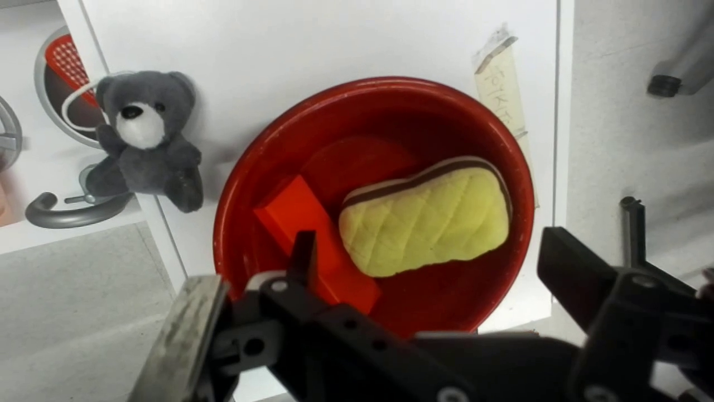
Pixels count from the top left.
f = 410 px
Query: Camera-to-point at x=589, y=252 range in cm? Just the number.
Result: 13.3
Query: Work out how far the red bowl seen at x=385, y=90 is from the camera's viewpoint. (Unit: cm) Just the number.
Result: 17.6
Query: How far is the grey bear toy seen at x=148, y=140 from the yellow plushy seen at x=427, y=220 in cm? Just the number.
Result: 12.9
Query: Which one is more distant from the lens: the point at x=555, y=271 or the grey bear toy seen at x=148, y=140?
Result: grey bear toy seen at x=148, y=140
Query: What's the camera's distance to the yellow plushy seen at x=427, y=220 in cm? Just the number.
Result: 19.6
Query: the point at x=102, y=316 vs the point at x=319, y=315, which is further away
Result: point at x=102, y=316
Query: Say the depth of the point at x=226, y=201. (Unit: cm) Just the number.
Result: 17.8
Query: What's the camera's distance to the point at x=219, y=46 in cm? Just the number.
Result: 20.4
